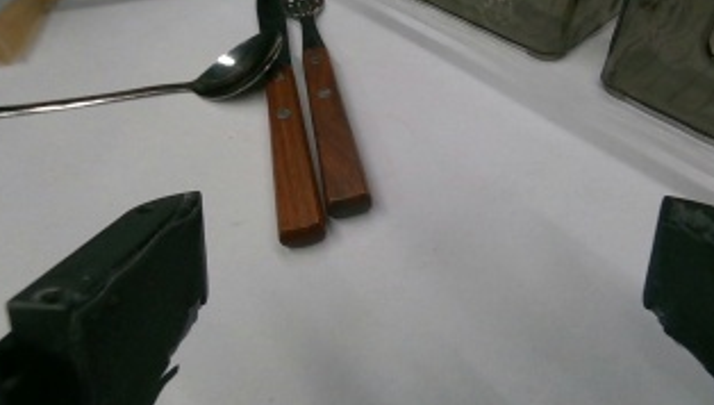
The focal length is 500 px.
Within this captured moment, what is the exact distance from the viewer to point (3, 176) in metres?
0.218

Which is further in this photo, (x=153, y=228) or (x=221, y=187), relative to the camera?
(x=221, y=187)

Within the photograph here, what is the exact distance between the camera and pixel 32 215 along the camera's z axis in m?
0.200

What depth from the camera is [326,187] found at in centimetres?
17.6

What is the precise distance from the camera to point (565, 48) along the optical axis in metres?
0.218

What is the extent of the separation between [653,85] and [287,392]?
172mm

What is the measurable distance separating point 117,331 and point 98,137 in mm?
190

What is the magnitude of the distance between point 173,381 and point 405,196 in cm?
9.6

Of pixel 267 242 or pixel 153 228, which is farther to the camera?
pixel 267 242

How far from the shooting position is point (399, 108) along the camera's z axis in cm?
21.4

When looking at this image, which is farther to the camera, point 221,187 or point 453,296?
point 221,187

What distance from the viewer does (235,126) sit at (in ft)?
0.720

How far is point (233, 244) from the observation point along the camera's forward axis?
178 millimetres

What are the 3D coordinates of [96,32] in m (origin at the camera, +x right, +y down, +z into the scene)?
(-0.152, -0.099, 0.288)

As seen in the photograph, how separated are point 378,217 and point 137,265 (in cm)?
11.7

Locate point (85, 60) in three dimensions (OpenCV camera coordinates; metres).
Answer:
(-0.148, -0.078, 0.270)

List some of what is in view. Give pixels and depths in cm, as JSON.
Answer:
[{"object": "knife", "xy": [280, 117], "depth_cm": 20.4}, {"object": "fork", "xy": [314, 83], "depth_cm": 21.6}]

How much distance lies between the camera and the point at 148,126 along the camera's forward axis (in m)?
0.227
